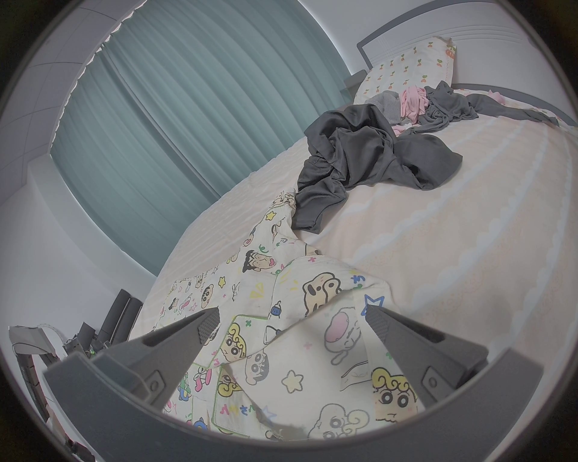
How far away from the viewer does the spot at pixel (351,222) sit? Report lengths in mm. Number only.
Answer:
211
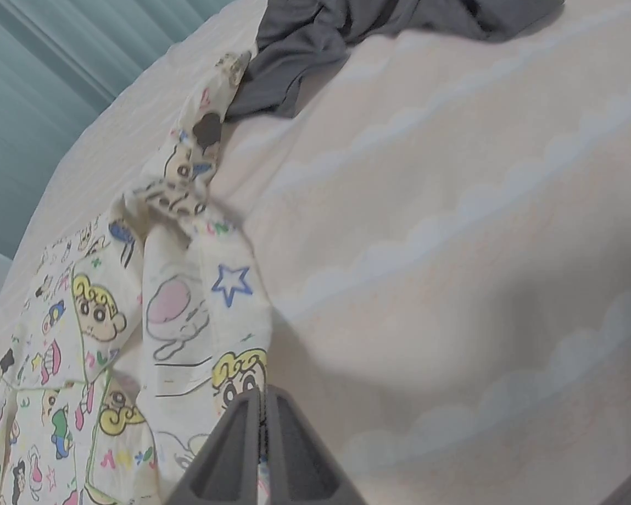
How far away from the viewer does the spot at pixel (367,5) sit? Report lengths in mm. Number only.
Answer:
206
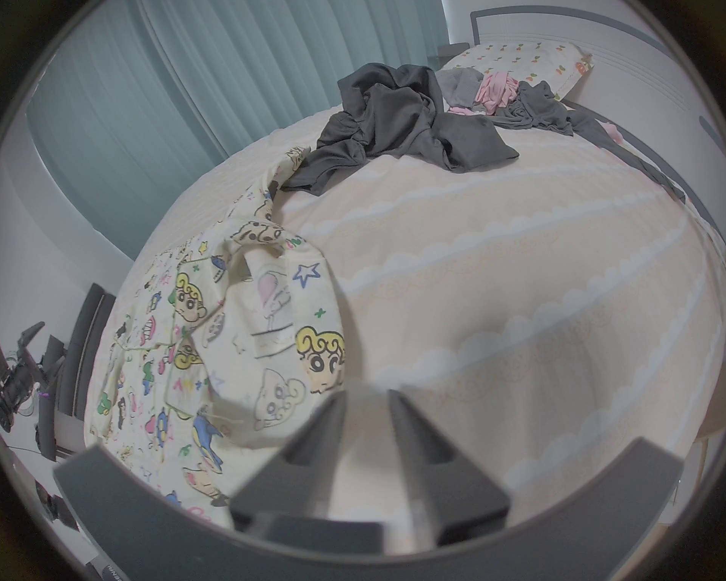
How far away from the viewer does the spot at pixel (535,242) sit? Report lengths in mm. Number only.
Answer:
125
